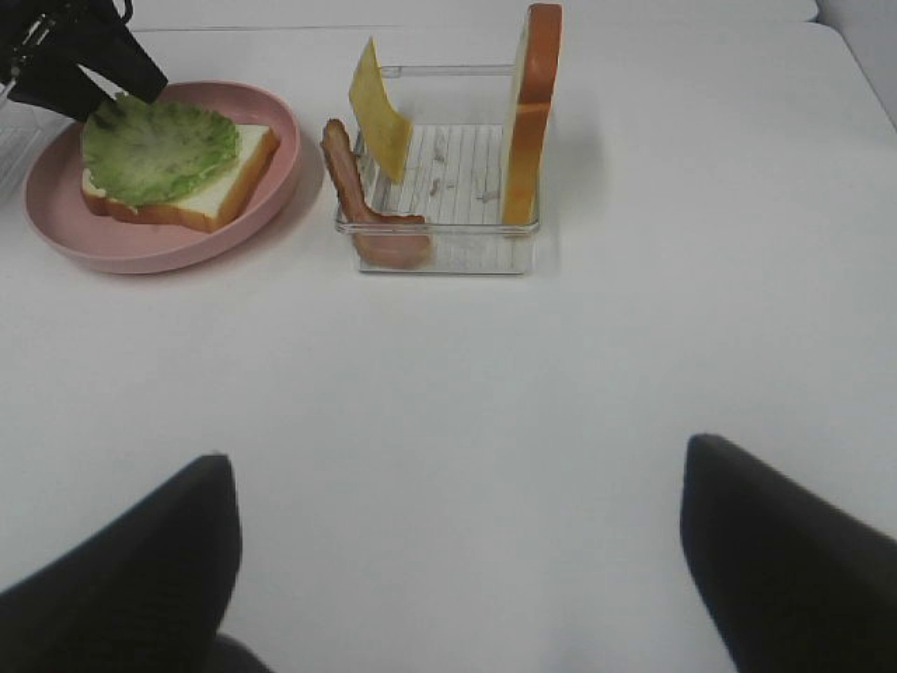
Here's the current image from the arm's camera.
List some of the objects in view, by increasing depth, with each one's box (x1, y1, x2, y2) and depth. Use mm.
bread slice: [500, 4, 562, 224], 419 mm
bread slice: [81, 125, 279, 233], 505 mm
pink plate: [24, 81, 300, 273], 530 mm
yellow cheese slice: [349, 38, 412, 182], 542 mm

